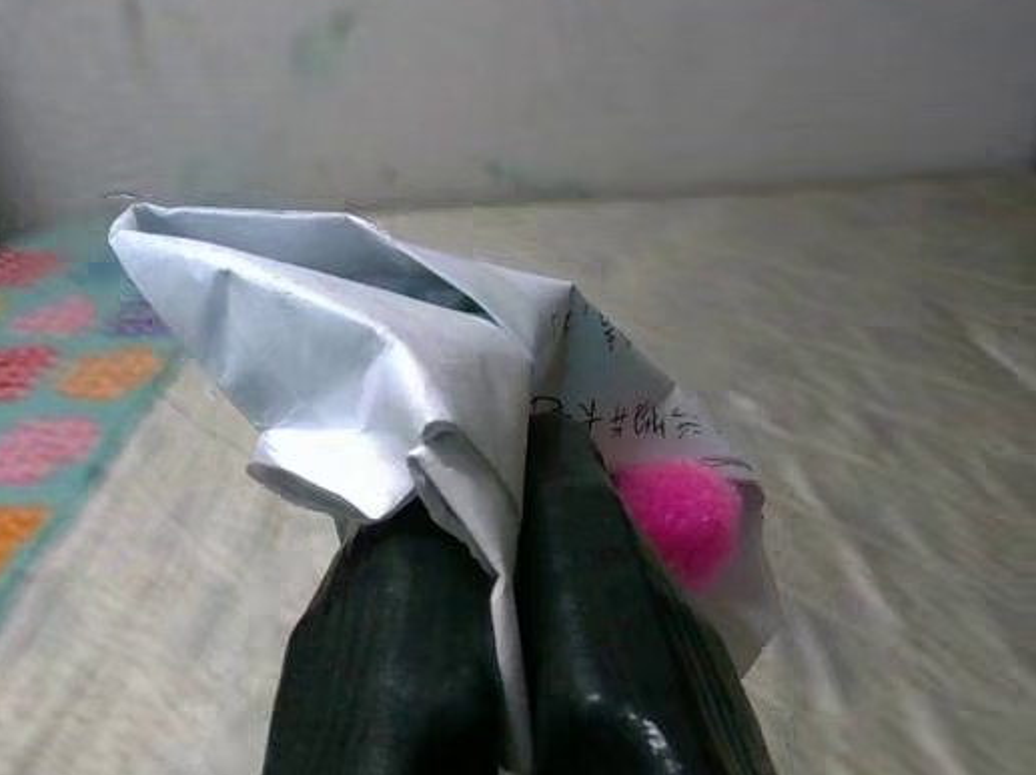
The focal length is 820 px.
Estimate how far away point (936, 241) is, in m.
1.06
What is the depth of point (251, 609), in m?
0.62
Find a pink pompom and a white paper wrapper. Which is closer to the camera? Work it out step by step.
Pink pompom: at (686, 507), depth ~ 10.6 cm
White paper wrapper: at (389, 363), depth ~ 7.3 cm
Depths: 7.3 < 10.6
Answer: white paper wrapper
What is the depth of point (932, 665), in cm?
51.8
